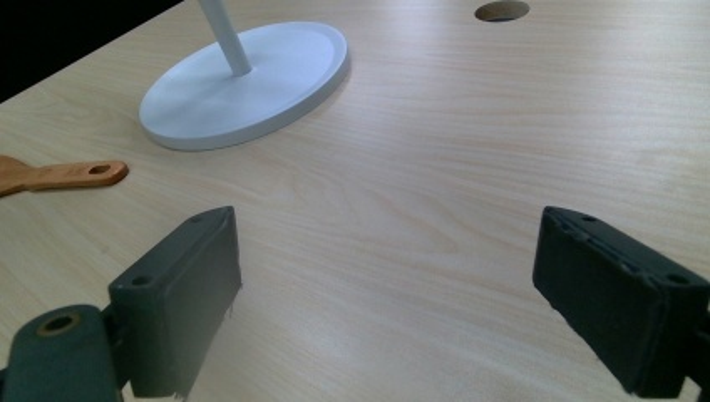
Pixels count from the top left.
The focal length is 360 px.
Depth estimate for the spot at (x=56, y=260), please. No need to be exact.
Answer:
Approx. 24 centimeters.
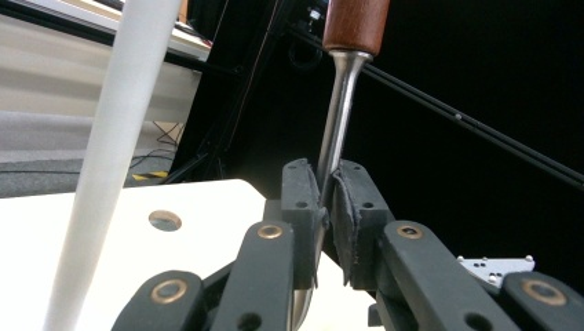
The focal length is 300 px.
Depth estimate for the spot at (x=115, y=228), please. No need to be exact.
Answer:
Approx. 39 centimeters.
